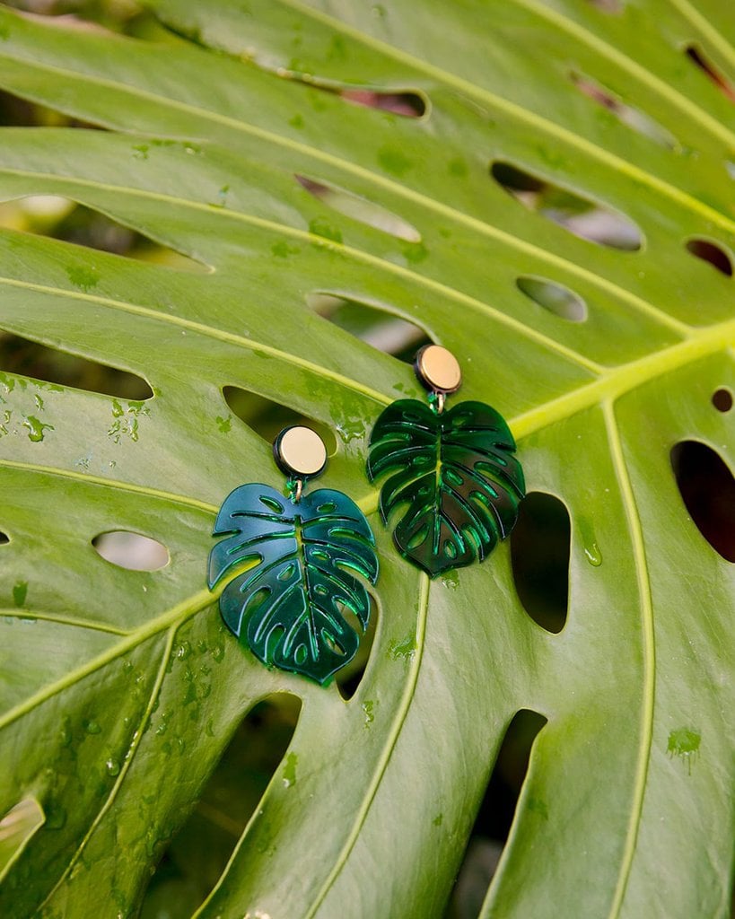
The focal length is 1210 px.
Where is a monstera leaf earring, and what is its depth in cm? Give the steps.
Position in the image: (295, 564)
Endpoints: (284, 430), (304, 675)
Span in the image = √((304 − 284)² + (675 − 430)²) = 246 px
True span ≈ 5.8 cm
Distance = focal length × true span ÷ span in the image = 1210 × 5.8 ÷ 246 = 28.5 cm
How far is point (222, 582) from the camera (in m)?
0.280
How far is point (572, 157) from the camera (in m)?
0.383
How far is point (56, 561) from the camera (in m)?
0.270
